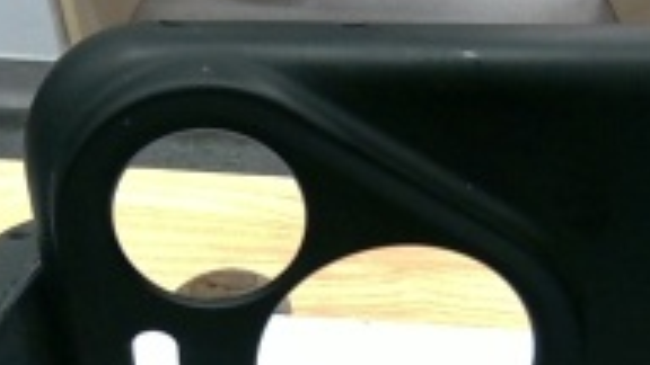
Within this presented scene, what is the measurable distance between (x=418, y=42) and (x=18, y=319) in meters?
0.052

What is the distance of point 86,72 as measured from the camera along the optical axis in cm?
7.7

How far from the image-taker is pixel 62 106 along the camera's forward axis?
7.7 cm

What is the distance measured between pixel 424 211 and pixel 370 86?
0.047ft

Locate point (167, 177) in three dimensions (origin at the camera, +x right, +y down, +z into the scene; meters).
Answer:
(-0.073, -0.002, 0.343)

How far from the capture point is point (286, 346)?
24.7 cm

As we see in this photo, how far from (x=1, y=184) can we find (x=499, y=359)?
23.4 centimetres

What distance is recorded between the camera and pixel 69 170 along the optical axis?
7.7 cm

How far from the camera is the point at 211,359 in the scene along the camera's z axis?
84 mm

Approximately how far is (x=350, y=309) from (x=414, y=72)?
0.700 ft

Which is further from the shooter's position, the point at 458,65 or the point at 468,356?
the point at 468,356

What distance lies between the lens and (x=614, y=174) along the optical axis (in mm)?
79

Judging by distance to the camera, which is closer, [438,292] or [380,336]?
[380,336]

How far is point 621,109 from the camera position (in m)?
0.077

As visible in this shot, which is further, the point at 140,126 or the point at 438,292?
the point at 438,292

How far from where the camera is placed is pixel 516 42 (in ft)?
0.252

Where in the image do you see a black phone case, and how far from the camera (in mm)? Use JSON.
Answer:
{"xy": [567, 302], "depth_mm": 83}

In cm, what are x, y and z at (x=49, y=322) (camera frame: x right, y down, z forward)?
(-3.2, 1.6, 8.5)
